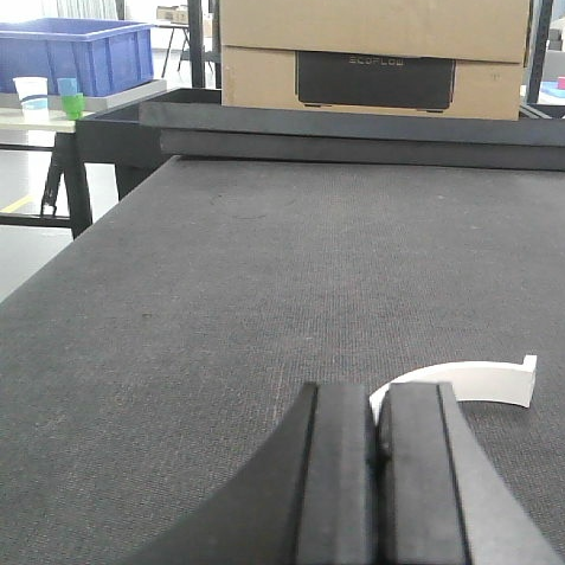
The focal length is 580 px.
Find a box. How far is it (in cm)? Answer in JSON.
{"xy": [373, 25], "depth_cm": 85.5}
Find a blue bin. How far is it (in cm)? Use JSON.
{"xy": [77, 53], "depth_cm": 134.6}
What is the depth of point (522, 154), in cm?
91.6
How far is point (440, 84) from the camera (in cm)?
89.0
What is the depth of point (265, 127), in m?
0.871
